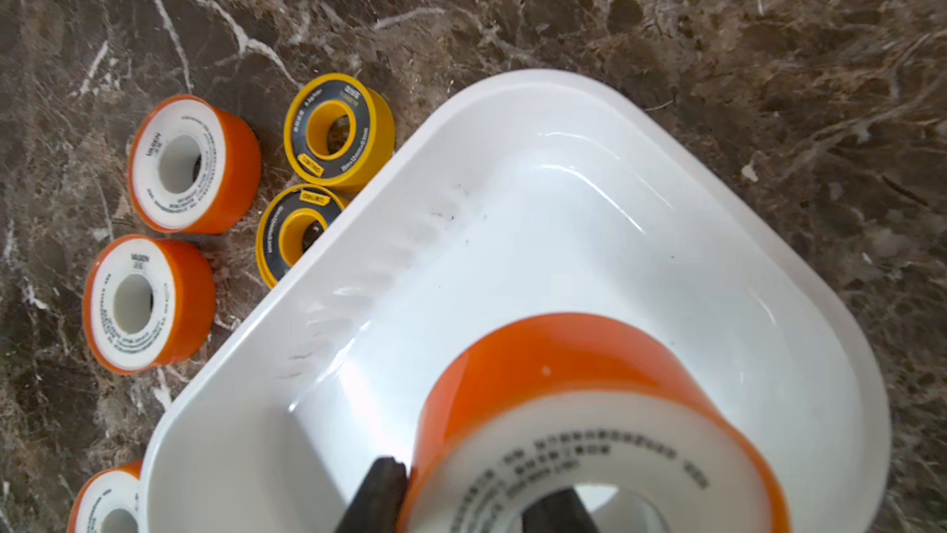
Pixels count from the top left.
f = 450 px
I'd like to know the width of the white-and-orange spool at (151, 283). 78 millimetres
